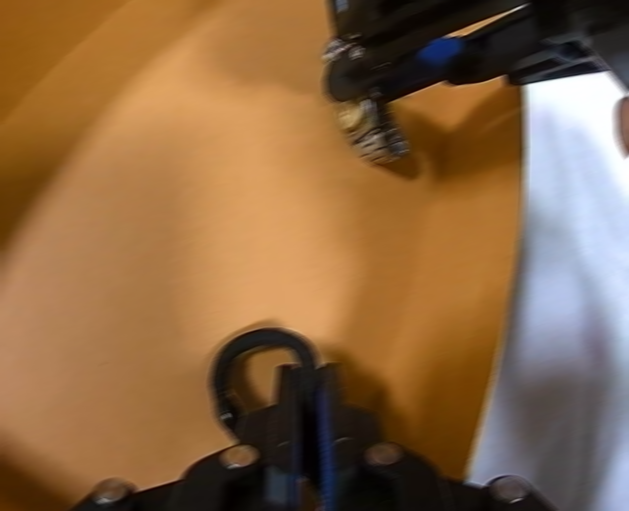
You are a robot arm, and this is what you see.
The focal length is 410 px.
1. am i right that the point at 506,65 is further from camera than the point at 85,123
No
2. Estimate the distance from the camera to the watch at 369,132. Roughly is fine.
Looks like 7 in.
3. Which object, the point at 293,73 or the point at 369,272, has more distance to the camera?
The point at 293,73, by depth.
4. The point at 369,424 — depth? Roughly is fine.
4 in.
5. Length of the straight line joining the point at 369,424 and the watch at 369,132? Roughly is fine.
Approximately 5 in.
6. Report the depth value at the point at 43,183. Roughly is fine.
I'd say 5 in.
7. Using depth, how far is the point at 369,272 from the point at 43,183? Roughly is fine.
Looks like 5 in.
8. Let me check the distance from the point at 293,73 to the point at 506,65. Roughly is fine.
Roughly 4 in.
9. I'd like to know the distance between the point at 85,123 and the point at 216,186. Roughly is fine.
It comes to 3 in.
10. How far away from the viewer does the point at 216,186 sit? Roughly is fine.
Maybe 6 in.
